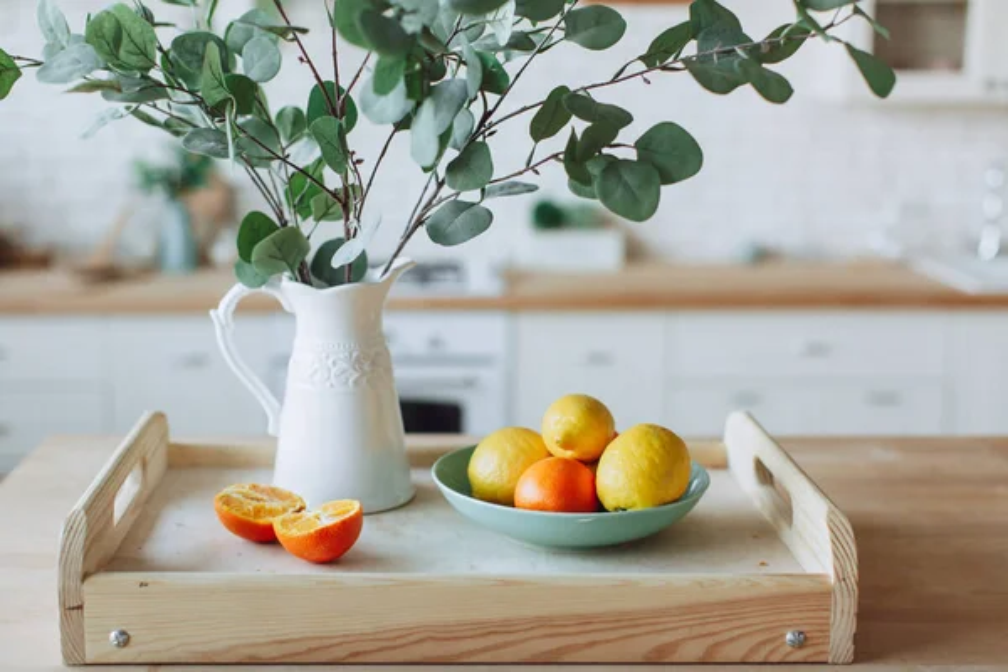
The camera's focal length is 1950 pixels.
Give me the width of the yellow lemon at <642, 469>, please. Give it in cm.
6.7
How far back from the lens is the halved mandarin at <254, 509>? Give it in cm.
137.7
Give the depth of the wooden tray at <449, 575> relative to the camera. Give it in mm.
1262
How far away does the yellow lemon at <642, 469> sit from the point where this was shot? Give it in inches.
52.7
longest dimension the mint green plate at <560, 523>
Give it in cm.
16.8
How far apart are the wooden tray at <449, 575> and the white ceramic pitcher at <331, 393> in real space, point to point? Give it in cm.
21.2
